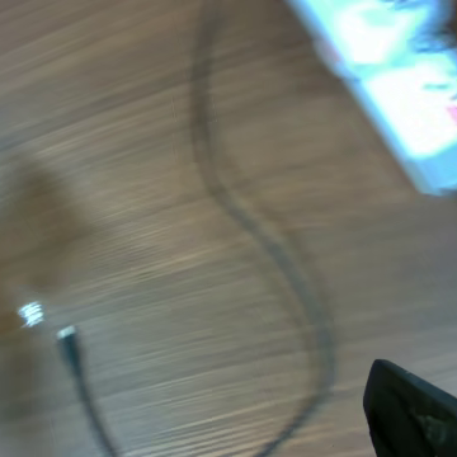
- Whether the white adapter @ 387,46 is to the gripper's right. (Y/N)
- Y.
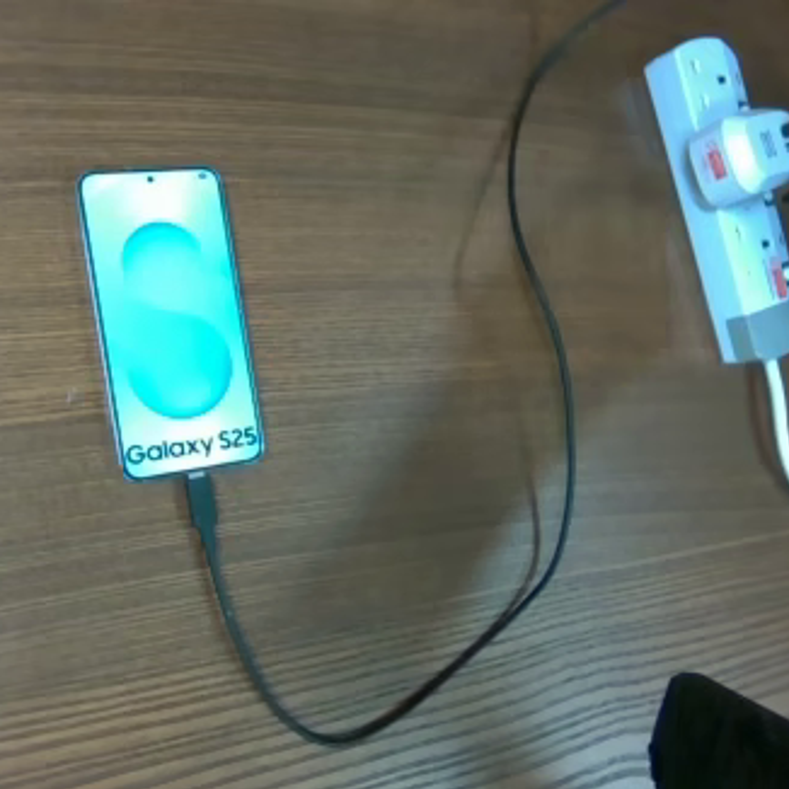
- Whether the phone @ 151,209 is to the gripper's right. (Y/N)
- N.
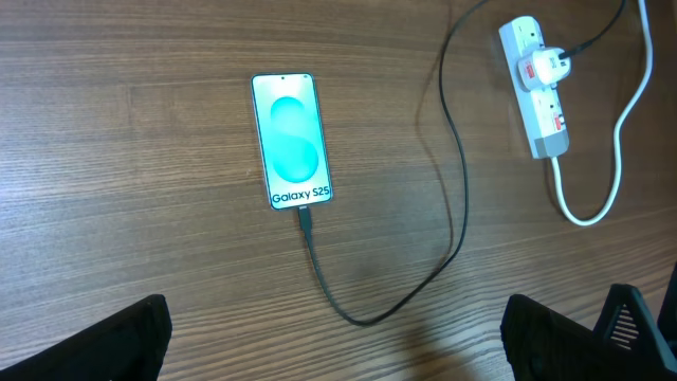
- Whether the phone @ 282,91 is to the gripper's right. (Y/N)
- N.
